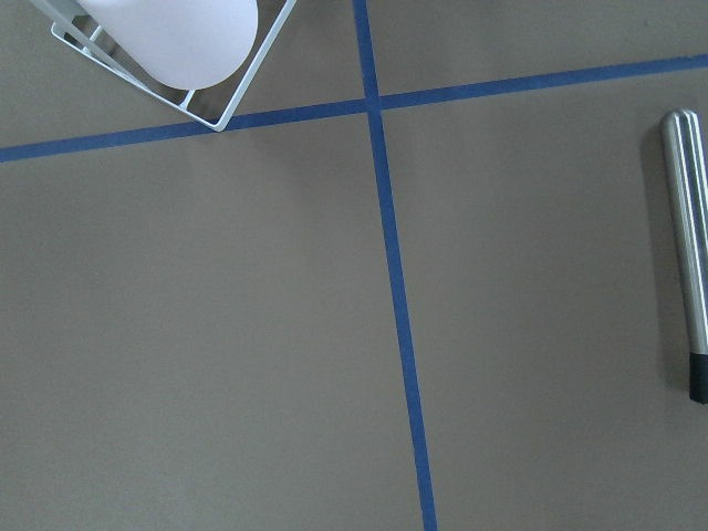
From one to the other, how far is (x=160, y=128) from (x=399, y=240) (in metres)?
0.19

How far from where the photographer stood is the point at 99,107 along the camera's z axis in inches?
14.44

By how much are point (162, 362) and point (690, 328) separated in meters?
0.38

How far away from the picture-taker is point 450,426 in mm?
379

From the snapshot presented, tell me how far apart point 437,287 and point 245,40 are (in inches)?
8.15

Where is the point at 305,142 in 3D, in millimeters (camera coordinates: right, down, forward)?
(-35, -91, 370)

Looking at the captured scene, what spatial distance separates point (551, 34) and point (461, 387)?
0.869ft

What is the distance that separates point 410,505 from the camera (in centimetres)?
38.0

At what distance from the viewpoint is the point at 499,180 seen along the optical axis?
374mm

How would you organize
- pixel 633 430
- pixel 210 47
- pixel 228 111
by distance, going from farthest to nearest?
1. pixel 633 430
2. pixel 228 111
3. pixel 210 47

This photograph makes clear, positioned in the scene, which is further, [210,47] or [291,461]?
[291,461]

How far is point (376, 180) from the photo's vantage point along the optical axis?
37.2 cm

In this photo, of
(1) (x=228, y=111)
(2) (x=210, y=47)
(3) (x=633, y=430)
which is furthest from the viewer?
(3) (x=633, y=430)

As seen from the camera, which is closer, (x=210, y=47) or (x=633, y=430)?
(x=210, y=47)

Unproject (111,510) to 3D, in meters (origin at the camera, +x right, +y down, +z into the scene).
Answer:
(-0.178, 0.177, 0.376)

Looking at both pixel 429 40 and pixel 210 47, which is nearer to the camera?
pixel 210 47

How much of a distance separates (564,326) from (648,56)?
0.21 meters

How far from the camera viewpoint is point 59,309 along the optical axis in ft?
1.22

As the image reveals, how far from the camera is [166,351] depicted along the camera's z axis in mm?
373

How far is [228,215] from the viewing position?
0.37 metres

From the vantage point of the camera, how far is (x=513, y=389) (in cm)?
37.9

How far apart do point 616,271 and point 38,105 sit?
43.5 centimetres

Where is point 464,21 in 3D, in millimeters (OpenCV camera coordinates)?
(79, -178, 370)
